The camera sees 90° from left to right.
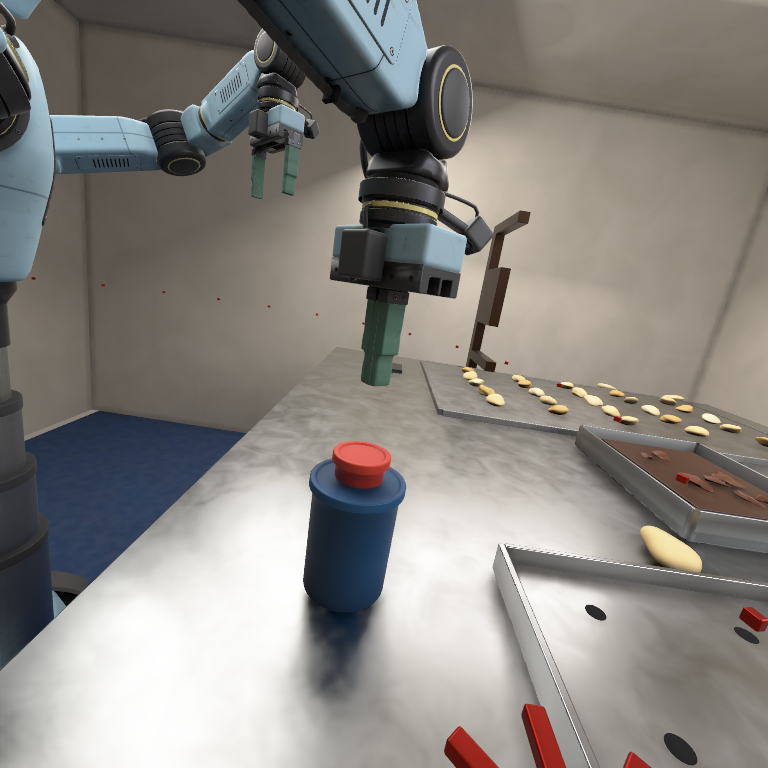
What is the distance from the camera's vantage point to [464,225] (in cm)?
34.3

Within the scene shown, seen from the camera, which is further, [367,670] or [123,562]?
[123,562]

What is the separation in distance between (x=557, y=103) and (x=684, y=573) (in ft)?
8.263

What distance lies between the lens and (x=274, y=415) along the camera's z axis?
2.739 ft

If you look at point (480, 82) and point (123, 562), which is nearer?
point (123, 562)

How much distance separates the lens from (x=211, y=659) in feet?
0.993

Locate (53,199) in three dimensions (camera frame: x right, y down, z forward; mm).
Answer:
(-1820, -1016, 2113)

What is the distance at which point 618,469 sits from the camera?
763mm

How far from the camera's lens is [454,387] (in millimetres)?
1300

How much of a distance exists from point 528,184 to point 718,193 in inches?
42.88

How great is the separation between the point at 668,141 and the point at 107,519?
134.11 inches

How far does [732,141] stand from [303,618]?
10.257ft

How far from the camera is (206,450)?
231.8cm

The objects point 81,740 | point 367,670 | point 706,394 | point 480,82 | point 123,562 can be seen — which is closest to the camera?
point 81,740

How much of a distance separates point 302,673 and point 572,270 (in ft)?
8.317

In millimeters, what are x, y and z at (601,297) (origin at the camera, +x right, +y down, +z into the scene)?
(1341, -533, 2365)

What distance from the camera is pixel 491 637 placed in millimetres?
363

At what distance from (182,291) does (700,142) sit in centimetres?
315.8

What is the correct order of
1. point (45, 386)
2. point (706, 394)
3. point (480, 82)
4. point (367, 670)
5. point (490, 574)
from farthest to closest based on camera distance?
point (706, 394) > point (45, 386) > point (480, 82) > point (490, 574) > point (367, 670)

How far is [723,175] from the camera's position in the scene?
7.174 feet

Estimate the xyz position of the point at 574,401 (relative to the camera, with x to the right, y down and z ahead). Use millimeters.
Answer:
(683, 63, 1375)

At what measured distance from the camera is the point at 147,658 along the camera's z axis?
29.6cm

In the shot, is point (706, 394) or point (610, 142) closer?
point (610, 142)
